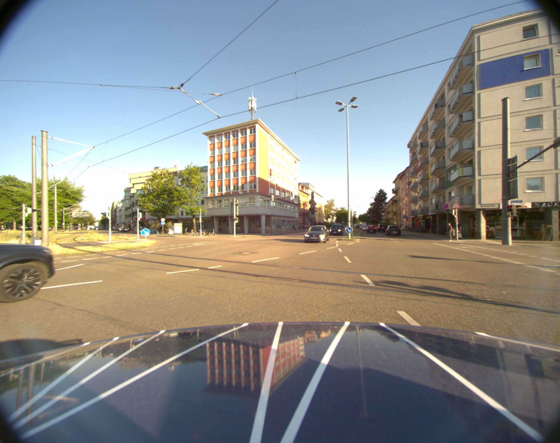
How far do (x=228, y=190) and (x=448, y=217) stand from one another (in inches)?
1527

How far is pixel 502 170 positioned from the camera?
615 inches

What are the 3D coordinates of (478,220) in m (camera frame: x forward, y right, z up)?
(19.42, 19.52, 0.28)

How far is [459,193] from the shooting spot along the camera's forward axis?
22.9 m

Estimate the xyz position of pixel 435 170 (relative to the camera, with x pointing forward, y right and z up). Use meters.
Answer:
(27.29, 21.46, 7.37)

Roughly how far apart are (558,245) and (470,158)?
10.7 meters

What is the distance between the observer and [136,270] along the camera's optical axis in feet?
24.5

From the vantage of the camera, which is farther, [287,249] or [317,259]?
[287,249]

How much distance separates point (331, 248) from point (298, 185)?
52.0 m

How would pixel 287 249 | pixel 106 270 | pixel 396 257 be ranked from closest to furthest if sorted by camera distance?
pixel 106 270, pixel 396 257, pixel 287 249

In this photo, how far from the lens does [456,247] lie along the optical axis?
13.6 meters

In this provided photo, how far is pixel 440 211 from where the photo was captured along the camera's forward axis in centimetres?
2752

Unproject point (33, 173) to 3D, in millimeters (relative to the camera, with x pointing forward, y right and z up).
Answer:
(21143, -26610, 5397)

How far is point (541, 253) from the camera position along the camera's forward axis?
1096 cm

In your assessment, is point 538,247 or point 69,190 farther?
point 69,190

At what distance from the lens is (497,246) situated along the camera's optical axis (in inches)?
597

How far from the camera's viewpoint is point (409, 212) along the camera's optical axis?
47.4 meters

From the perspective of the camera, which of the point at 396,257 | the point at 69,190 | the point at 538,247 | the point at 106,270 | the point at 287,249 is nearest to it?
the point at 106,270

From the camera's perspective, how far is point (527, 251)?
11.9 metres

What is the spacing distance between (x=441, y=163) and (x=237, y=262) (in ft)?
102

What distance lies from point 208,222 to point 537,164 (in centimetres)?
5596

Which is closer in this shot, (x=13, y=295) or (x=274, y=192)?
(x=13, y=295)

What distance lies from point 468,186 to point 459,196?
1.33 m
